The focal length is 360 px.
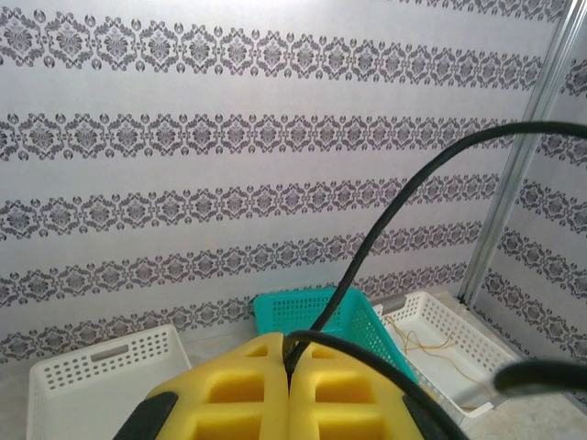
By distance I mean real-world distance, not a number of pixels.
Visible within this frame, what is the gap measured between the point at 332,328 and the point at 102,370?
0.505 m

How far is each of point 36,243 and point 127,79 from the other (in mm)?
320

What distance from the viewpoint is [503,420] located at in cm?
70.2

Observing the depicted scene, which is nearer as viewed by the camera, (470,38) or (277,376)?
(277,376)

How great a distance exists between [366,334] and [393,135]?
43.3 centimetres

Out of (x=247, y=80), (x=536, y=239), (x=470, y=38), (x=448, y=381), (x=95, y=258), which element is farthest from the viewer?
(x=536, y=239)

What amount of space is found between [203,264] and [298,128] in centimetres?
33.2

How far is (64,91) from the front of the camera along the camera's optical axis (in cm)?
52.3

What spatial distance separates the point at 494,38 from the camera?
72.3cm

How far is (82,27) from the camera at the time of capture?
497 millimetres

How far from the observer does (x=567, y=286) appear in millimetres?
810

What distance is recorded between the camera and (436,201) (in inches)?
34.60

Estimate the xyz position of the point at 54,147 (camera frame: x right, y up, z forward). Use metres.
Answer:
(-0.360, 0.117, 0.552)

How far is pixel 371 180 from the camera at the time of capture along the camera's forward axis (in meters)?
0.788

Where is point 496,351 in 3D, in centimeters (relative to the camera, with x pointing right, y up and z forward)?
(44.9, -27.6, 76.6)

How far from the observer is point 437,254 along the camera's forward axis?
38.25 inches

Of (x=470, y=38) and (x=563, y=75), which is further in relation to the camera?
(x=563, y=75)

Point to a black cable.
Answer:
(372, 235)
